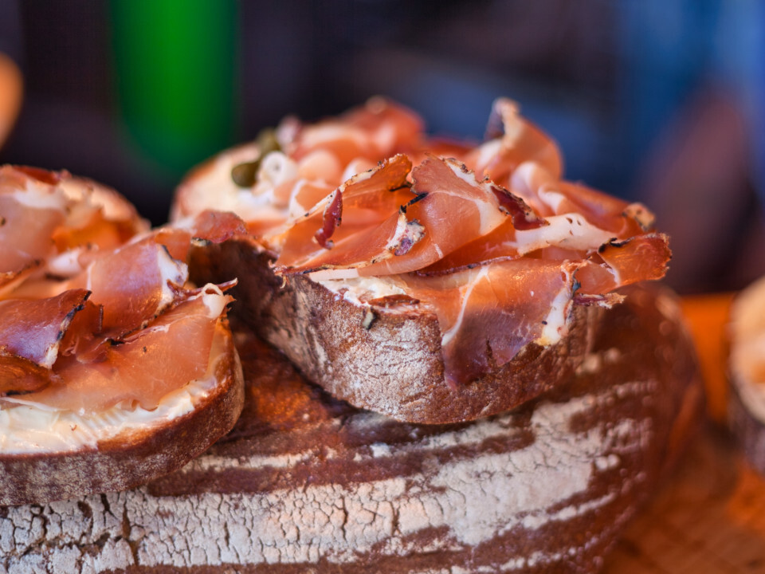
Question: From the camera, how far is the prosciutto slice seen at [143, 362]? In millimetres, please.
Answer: approx. 219 mm

